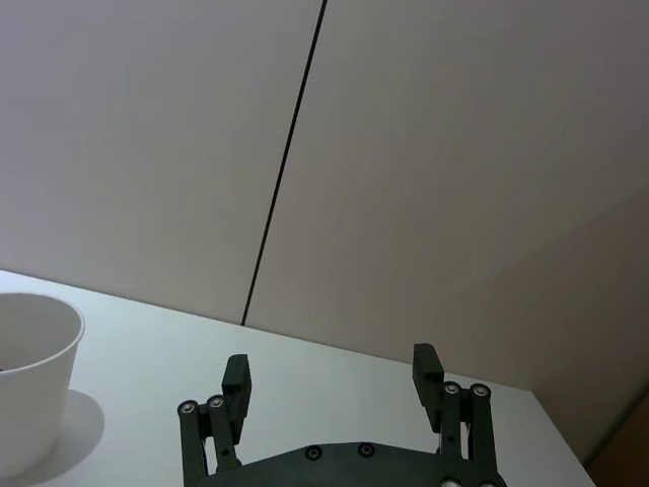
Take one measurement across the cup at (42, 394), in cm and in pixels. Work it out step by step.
Physical size ≈ 11.9 cm
Endpoints: (42, 295), (42, 458)
Size in the image = 458 − 295 = 163 px
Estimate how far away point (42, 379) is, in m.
0.247
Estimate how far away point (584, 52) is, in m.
0.371
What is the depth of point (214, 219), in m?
0.450
